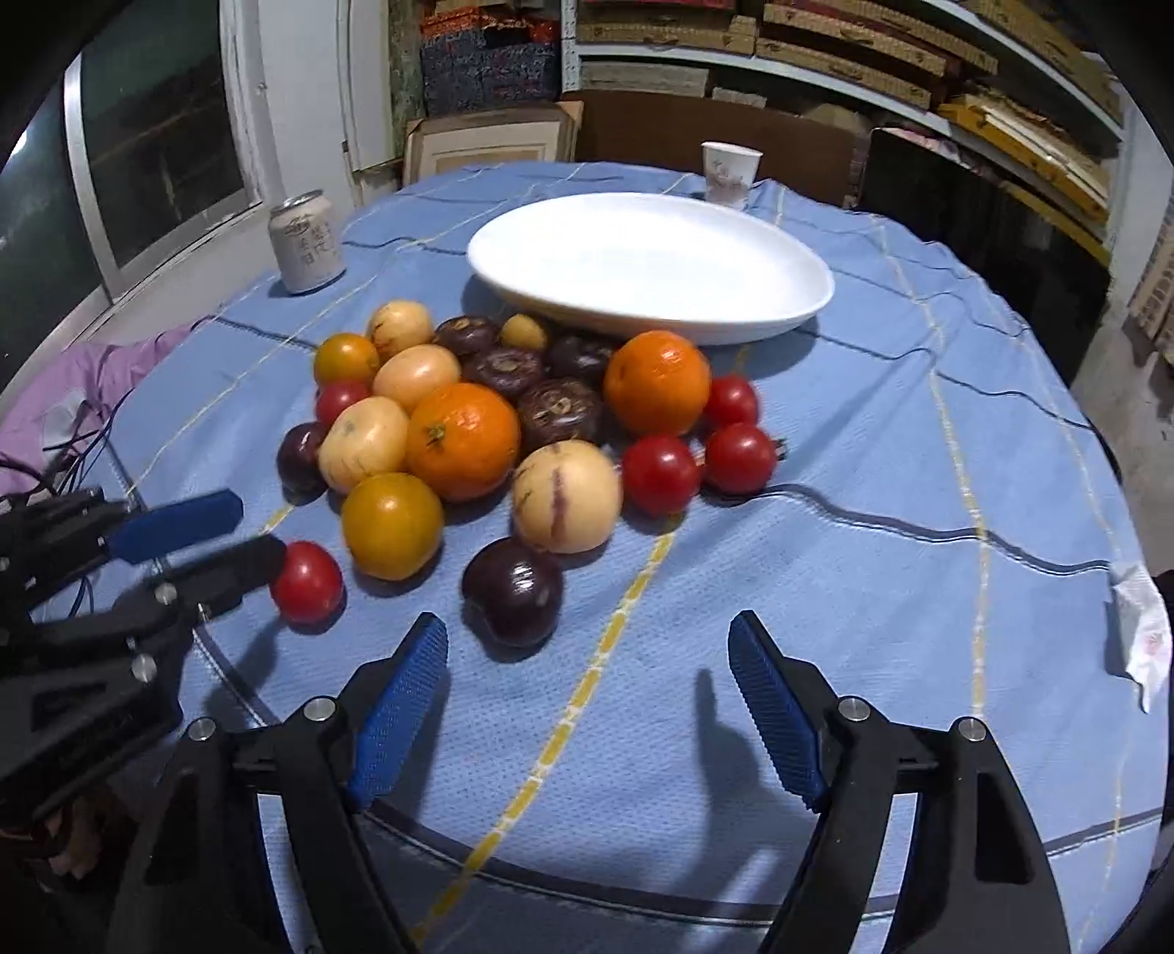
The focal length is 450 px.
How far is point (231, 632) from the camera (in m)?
0.134
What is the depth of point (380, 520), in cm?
13.7
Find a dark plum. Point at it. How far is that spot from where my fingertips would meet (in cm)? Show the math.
Where the fingertips would meet: pixel (593, 625), depth ≈ 12.9 cm
Dark plum: pixel (514, 591), depth ≈ 12.8 cm
Ahead = object depth − fingertip depth = 12.8 − 12.9 = -0.1 cm
Right of the fingertips ≈ -2.3 cm
Down from the fingertips ≈ -1.0 cm
Distance = √(ahead² + right² + down²) = √((-0.1)² + (-2.3)² + (-1.0)²) = 2.5 cm
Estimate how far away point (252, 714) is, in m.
0.115
